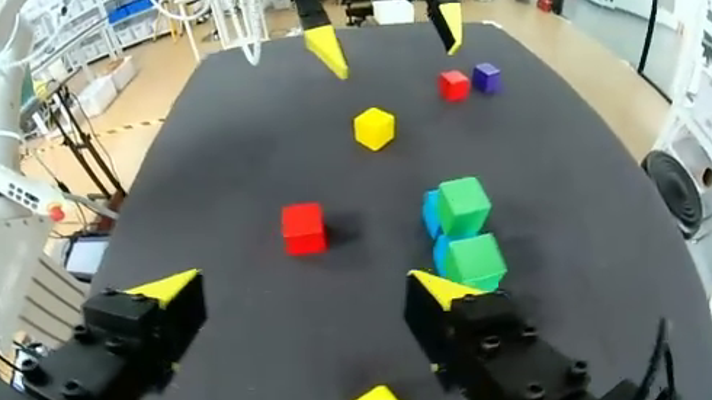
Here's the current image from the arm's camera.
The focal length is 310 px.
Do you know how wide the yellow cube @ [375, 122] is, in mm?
I'd put it at 43 mm.
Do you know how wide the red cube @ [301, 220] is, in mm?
I'd put it at 31 mm.
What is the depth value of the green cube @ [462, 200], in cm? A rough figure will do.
About 19 cm.
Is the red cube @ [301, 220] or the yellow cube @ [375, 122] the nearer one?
Pretty sure it's the red cube.
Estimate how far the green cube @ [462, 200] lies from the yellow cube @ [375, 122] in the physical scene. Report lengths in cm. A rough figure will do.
Close to 15 cm.
